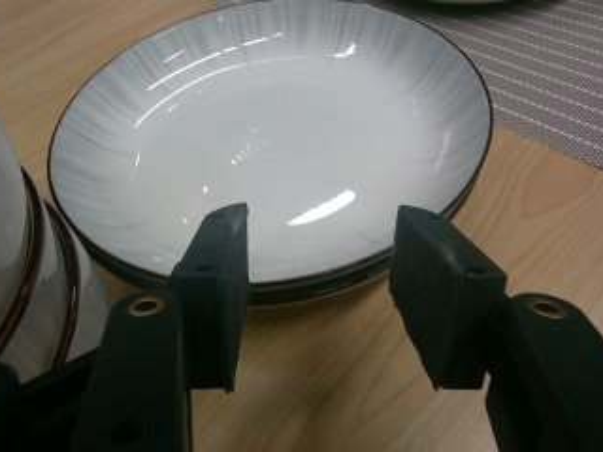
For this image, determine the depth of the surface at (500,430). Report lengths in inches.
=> 2.7
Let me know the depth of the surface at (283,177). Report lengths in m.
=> 0.185
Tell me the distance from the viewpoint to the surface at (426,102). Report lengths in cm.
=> 19.0
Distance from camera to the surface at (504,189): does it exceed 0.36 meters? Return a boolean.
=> false
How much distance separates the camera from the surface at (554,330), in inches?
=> 2.5
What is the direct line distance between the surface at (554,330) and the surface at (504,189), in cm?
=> 13.4
